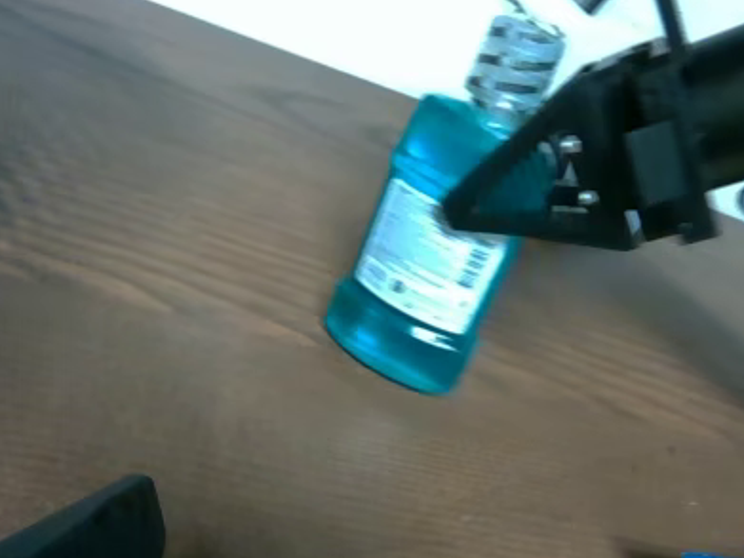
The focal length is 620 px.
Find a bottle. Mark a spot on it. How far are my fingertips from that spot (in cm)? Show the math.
Where the fingertips would meet: pixel (446, 514), depth: about 9.5 cm
Bottle: pixel (417, 290), depth: about 28.2 cm
Ahead = object depth - fingertip depth = 28.2 - 9.5 = 18.7 cm
Right of the fingertips: about -1.5 cm
Down from the fingertips: about -3.6 cm
Total distance = sqrt(ahead^2 + right^2 + down^2) = sqrt(18.7^2 + (-1.5)^2 + (-3.6)^2) = 19.1 cm
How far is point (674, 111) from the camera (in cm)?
20.3
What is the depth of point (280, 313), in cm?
32.4
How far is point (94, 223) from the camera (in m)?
0.315
